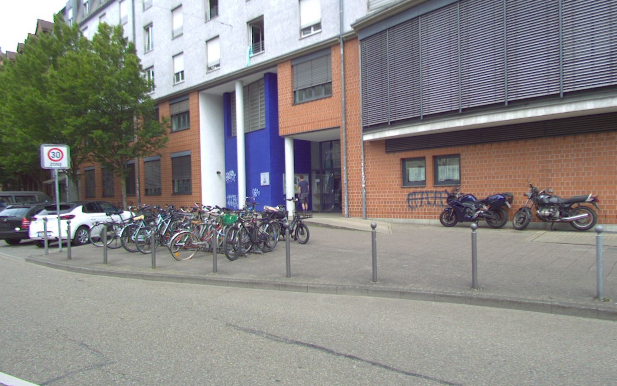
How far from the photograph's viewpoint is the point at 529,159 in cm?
1202

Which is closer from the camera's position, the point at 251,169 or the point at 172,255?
the point at 172,255

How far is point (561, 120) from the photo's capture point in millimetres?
11444

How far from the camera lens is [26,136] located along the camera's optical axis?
81.9ft

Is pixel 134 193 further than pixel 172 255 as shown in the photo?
Yes

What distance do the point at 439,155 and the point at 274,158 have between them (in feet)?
29.2

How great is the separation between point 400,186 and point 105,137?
48.4 ft

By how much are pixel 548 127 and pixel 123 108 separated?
730 inches

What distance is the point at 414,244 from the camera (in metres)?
9.87

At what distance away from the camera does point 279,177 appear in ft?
67.8

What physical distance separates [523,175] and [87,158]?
25013mm

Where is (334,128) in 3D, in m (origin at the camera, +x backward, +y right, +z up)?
(-17.21, 1.07, 2.59)

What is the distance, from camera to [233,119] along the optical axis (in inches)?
960

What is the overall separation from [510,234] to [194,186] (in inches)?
708

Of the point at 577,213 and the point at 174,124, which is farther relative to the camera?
the point at 174,124

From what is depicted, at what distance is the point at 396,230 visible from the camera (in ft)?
42.4

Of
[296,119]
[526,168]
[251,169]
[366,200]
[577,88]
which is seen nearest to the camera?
[577,88]

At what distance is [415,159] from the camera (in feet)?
48.1

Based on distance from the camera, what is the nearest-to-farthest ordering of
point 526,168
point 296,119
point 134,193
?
point 526,168 < point 296,119 < point 134,193

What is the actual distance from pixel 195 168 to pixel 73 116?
648 centimetres

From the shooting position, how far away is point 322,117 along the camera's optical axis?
17.4 metres

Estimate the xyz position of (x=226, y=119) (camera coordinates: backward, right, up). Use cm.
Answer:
(-2418, -476, 413)

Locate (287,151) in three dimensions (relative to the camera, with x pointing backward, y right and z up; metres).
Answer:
(-19.22, -0.95, 1.84)
